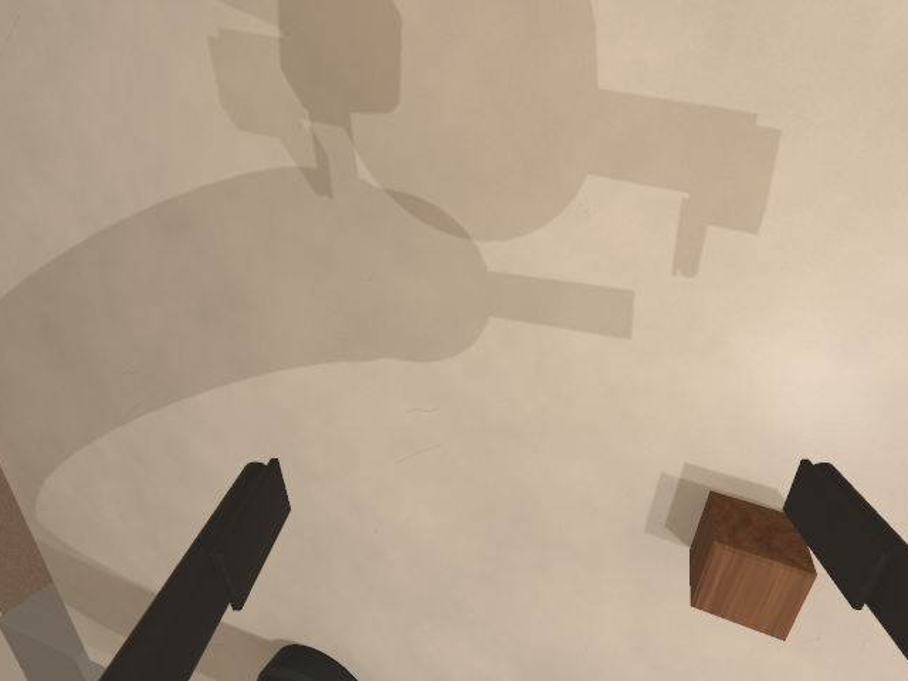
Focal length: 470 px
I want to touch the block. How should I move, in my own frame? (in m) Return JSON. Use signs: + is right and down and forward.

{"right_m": 0.075, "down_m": 0.066, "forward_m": 0.032}

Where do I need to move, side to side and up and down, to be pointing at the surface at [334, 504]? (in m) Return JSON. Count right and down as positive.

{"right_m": -0.101, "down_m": 0.134}

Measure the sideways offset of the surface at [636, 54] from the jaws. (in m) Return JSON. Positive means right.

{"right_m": 0.036}

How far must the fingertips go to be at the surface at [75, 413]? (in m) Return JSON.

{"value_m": 0.394}

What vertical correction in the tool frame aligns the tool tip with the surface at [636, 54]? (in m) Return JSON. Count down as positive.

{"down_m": -0.085}

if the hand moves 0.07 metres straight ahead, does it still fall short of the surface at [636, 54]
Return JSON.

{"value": true}

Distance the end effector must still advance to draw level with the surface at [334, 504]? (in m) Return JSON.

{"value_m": 0.126}

